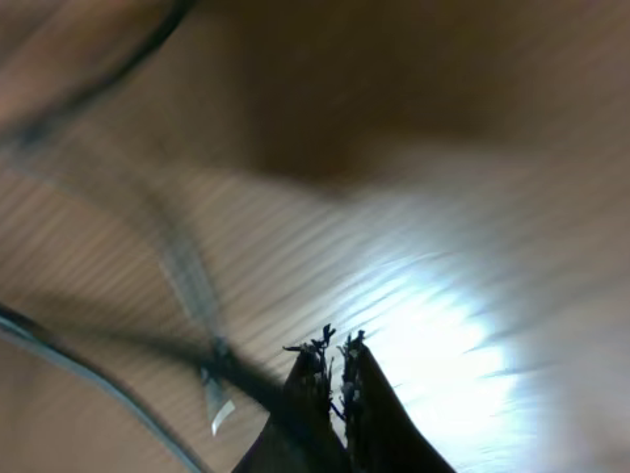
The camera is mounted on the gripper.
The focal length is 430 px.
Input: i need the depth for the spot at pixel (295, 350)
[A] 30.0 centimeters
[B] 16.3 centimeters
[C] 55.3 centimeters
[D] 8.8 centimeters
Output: B
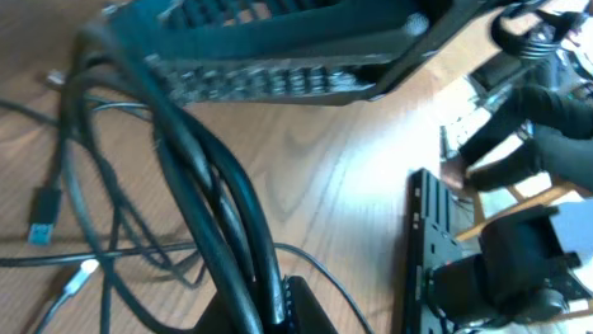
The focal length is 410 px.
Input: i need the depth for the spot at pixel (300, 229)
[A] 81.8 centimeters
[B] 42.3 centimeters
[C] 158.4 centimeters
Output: B
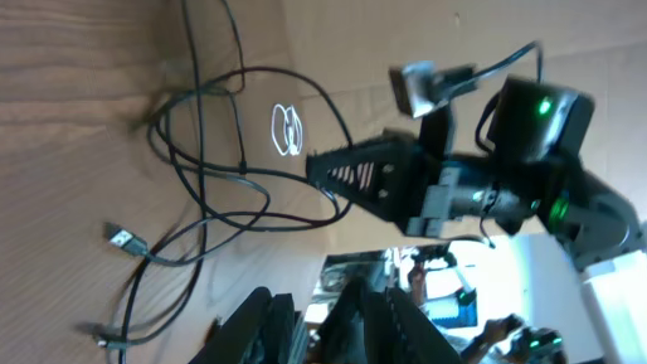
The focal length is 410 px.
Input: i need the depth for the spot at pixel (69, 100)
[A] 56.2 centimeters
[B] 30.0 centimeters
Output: B
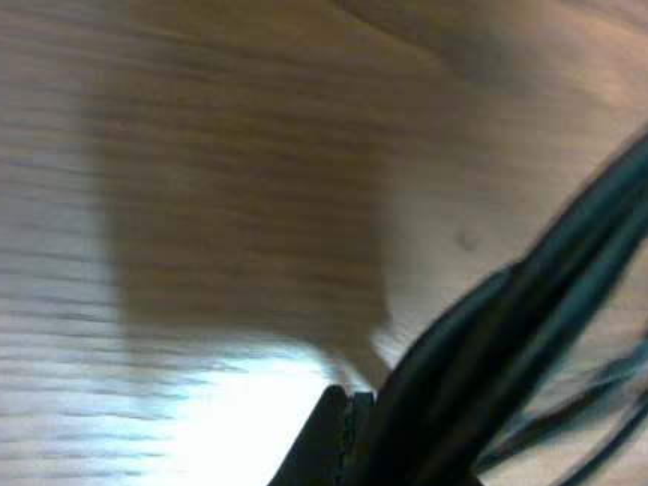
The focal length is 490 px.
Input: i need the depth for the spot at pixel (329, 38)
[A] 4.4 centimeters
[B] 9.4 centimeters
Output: B
